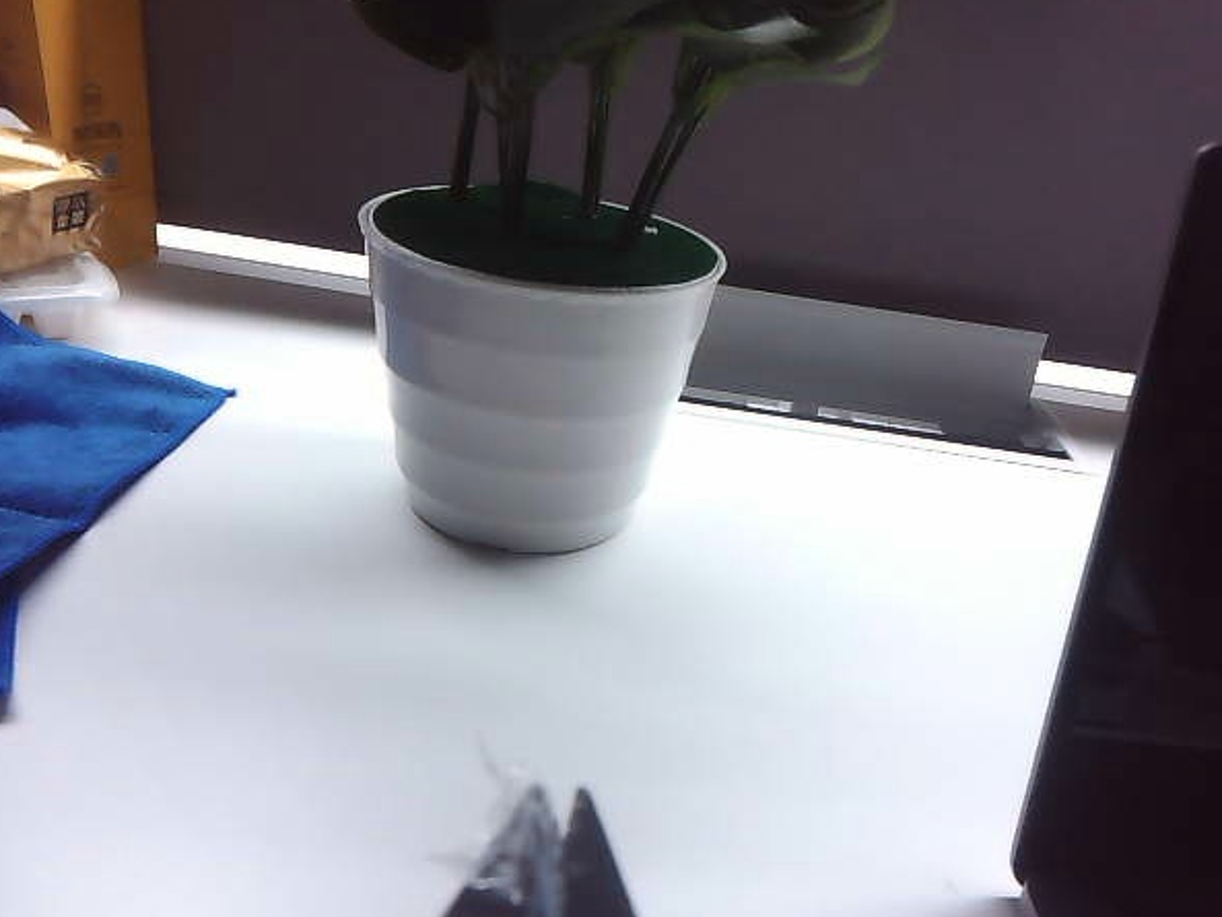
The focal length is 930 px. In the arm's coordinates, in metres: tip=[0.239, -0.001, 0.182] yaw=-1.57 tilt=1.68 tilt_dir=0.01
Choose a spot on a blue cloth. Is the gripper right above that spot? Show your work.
Blue cloth: at (62, 452)
Going straight down, the gripper lands: below the image
Offset right in the image: about -0.247 m
Offset up in the image: about 0.320 m
Image right, in the arm's axes = (cos(yaw), sin(yaw)) = (cos(-1.57), sin(-1.57)) = (0.001, -1.000)
Image up, in the arm's axes = (-sin(yaw), cos(yaw)) = (1.000, 0.001)
Move = offset right * image right + offset up * image up = -0.247 * (0.001, -1.000) + 0.320 * (1.000, 0.001) = (0.320, 0.247) m
New position = tip + move = (0.239, -0.001) + (0.320, 0.247) = (0.559, 0.246) m
Distance to move = sqrt(0.320^2 + 0.247^2) = 0.404 m
Lined up (within 0.02 m)? 0.404 >= 0.02, so no
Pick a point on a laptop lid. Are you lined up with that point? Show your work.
Laptop lid: at (1177, 573)
Going straight down, the gripper lands: below the image
Offset right in the image: about 0.145 m
Offset up in the image: about 0.135 m
Image right, in the arm's axes = (cos(yaw), sin(yaw)) = (cos(-1.57), sin(-1.57)) = (0.001, -1.000)
Image up, in the arm's axes = (-sin(yaw), cos(yaw)) = (1.000, 0.001)
Move = offset right * image right + offset up * image up = 0.145 * (0.001, -1.000) + 0.135 * (1.000, 0.001) = (0.135, -0.145) m
New position = tip + move = (0.239, -0.001) + (0.135, -0.145) = (0.374, -0.146) m
Distance to move = sqrt(0.135^2 + (-0.145)^2) = 0.198 m
Lined up (within 0.02 m)? 0.198 >= 0.02, so no
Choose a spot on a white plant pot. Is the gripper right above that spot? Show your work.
White plant pot: at (532, 388)
Going straight down, the gripper lands: below the image
Offset right in the image: about -0.033 m
Offset up in the image: about 0.275 m
Image right, in the arm's axes = (cos(yaw), sin(yaw)) = (cos(-1.57), sin(-1.57)) = (0.001, -1.000)
Image up, in the arm's axes = (-sin(yaw), cos(yaw)) = (1.000, 0.001)
Move = offset right * image right + offset up * image up = -0.033 * (0.001, -1.000) + 0.275 * (1.000, 0.001) = (0.275, 0.033) m
New position = tip + move = (0.239, -0.001) + (0.275, 0.033) = (0.514, 0.032) m
Distance to move = sqrt(0.275^2 + 0.033^2) = 0.277 m
Lined up (within 0.02 m)? 0.277 >= 0.02, so no
